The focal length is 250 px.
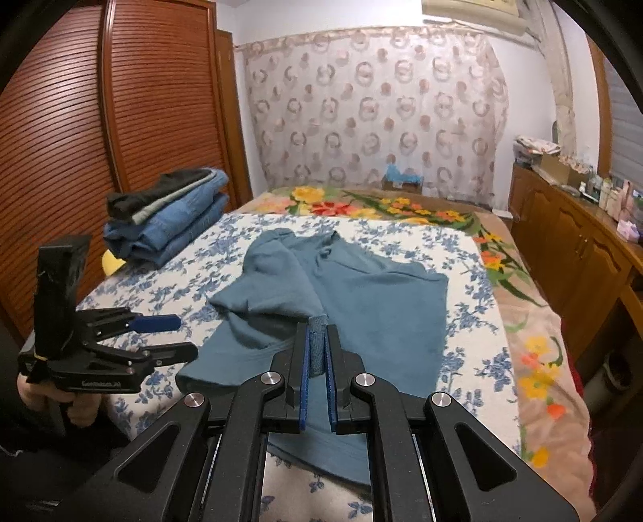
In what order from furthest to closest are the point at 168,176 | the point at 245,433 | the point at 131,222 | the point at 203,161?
the point at 203,161 > the point at 168,176 > the point at 131,222 > the point at 245,433

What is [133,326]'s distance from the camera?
20.1cm

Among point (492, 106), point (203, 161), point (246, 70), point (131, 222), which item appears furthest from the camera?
point (246, 70)

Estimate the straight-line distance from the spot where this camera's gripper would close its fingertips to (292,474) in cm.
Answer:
12.1

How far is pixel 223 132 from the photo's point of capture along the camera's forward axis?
1.227 meters

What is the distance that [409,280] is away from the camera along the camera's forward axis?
0.297 metres

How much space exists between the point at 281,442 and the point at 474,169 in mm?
2168

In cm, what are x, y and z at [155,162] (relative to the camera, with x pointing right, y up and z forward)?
(-71.1, 46.3, 86.6)

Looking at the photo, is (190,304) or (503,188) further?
(503,188)

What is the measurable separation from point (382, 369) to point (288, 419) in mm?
164

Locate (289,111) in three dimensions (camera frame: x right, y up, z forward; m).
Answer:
(-0.231, 1.387, 1.906)

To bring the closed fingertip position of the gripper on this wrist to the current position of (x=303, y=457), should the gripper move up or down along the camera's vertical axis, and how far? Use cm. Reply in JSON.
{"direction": "down", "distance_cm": 10.4}

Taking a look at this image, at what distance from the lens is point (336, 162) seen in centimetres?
205.8

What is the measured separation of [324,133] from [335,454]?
2217mm

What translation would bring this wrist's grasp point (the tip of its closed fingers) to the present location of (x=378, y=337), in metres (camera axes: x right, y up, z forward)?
(0.063, -0.034, 0.107)

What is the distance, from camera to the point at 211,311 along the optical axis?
0.976 ft

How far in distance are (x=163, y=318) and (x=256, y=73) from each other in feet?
7.955

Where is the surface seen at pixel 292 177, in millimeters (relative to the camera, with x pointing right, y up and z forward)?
(-213, 858, 2276)

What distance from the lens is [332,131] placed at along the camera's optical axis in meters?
1.907

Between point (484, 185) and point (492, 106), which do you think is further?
point (484, 185)

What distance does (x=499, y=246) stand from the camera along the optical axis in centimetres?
83.3

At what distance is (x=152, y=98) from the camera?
73.4 centimetres

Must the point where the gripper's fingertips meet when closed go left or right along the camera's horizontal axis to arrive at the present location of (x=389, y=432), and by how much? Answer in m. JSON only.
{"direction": "right", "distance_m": 0.018}

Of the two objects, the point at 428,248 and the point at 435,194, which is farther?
the point at 435,194

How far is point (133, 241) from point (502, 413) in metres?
0.580

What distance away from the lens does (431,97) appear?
145.6 cm

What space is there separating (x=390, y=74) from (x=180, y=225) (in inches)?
77.78
